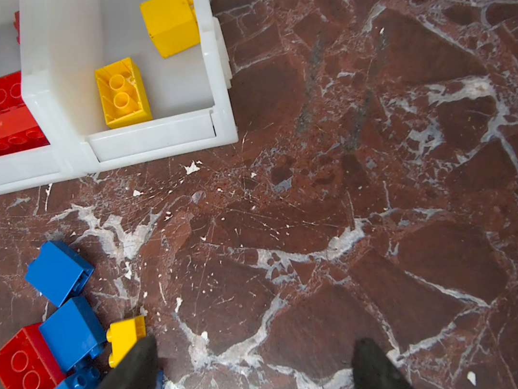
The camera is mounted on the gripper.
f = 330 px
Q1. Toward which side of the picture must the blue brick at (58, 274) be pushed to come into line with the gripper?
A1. right

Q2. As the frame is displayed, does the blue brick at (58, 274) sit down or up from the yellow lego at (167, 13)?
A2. down

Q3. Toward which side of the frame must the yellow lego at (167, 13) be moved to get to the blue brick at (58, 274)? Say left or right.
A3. left

